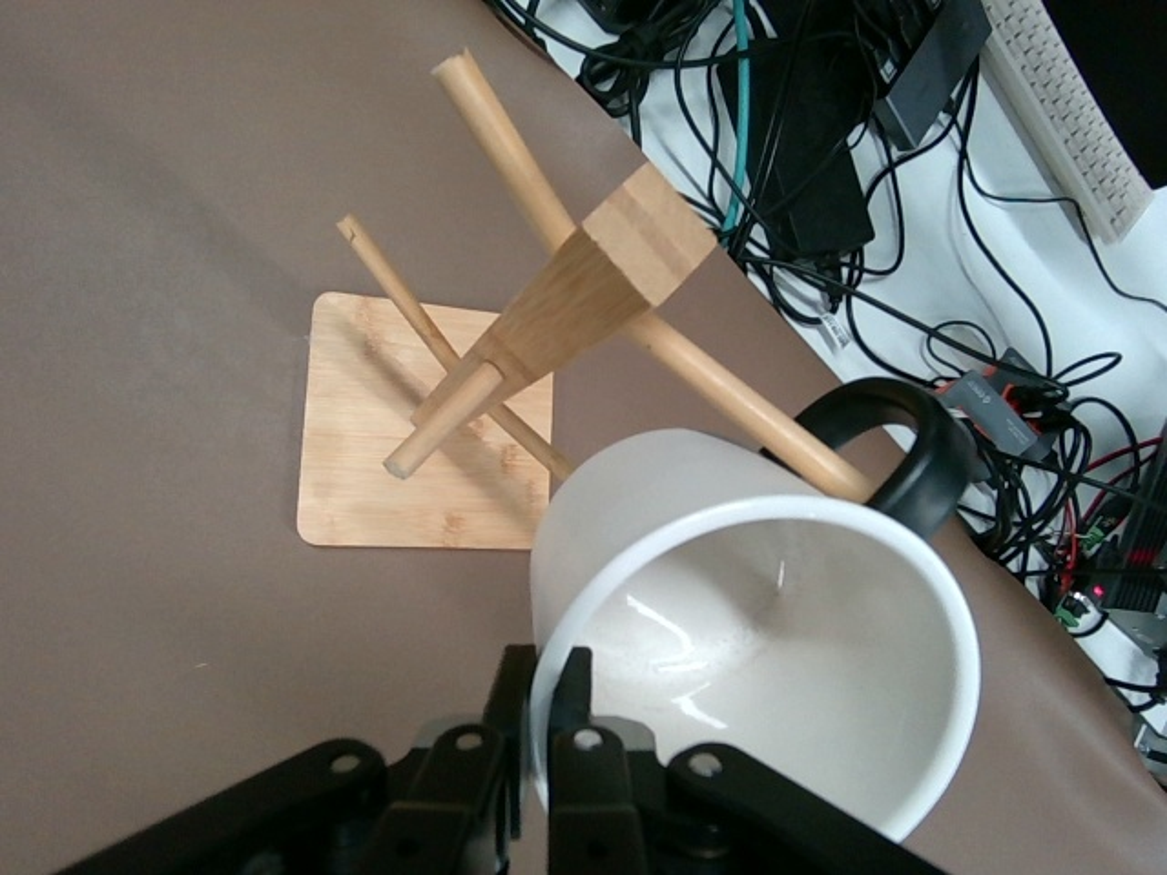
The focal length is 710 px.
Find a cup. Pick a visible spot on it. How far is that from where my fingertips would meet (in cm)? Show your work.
Where the fingertips would meet: pixel (545, 712), depth: about 16.4 cm
Cup: pixel (759, 615), depth: about 22.5 cm
Forward = object depth - fingertip depth = 22.5 - 16.4 = 6.1 cm
Right of the fingertips: about 6.5 cm
Down from the fingertips: about -0.8 cm
Straight-line distance = sqrt(forward^2 + right^2 + down^2) = sqrt(6.1^2 + 6.5^2 + (-0.8)^2) = 8.9 cm
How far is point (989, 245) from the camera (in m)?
0.682
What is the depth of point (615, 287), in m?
0.163
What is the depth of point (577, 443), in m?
0.508
